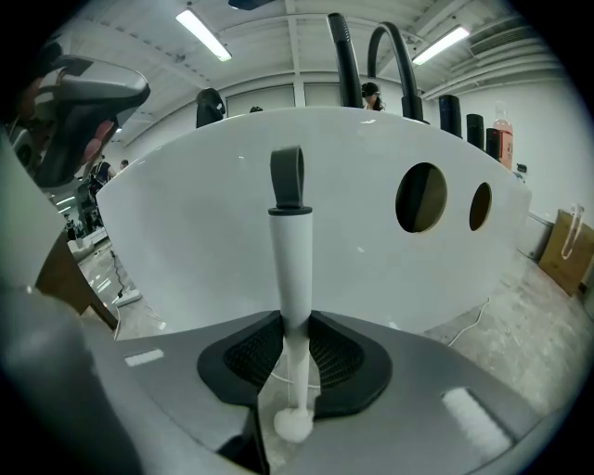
The depth of the spot at pixel [181, 196] is 347 mm.
